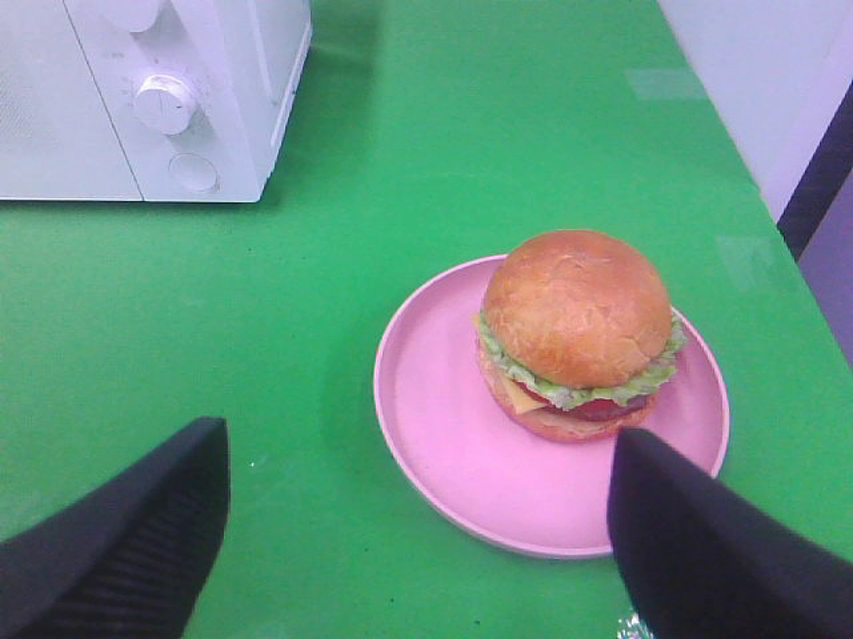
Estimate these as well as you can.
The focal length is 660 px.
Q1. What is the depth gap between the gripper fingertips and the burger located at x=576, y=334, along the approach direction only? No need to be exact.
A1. 19 centimetres.

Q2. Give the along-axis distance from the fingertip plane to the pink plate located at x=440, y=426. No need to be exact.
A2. 23 centimetres.

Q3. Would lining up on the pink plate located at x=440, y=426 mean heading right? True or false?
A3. True.

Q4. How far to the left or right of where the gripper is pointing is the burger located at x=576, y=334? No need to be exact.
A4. 8 centimetres to the right.

